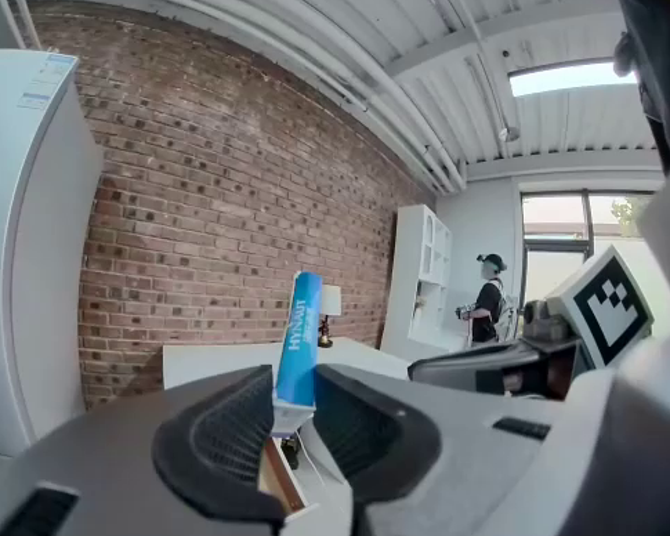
**What's the distance between pixel (249, 270) and pixel (463, 299)? Answer in m. Roughly is fine.**
2.5

**What's the distance between pixel (305, 270) and pixel (391, 156)? Answer in m. Roughly is fine.**
1.5

**What's the distance between pixel (271, 149) and pixel (410, 169)? Answer in m. Roughly is fine.**
1.8

**Depth of pixel (271, 149) from the viewer? Answer in m. Roughly is fine.**
1.0

**farther from camera: pixel (444, 235) than pixel (249, 270)?**
yes

**How far is pixel (391, 156) from me, looking through this camera? Answer in m. Roughly is fine.**
1.9

**I'd like the distance from the camera to pixel (305, 270). Answer in m. Roughly is fine.**
1.3

